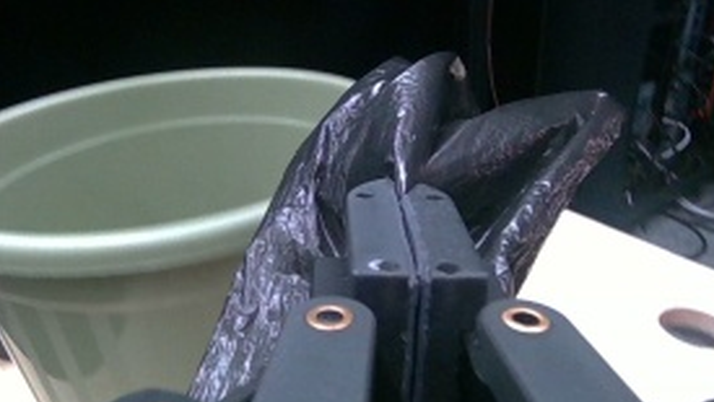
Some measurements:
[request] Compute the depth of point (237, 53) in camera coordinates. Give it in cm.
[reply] about 135.0 cm
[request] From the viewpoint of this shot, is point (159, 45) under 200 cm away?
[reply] yes
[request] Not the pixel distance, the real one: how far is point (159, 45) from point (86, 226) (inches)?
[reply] about 40.0 in
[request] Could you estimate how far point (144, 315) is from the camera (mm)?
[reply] about 189 mm
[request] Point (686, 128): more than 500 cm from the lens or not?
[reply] no
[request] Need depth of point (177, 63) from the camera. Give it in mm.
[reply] about 1280 mm
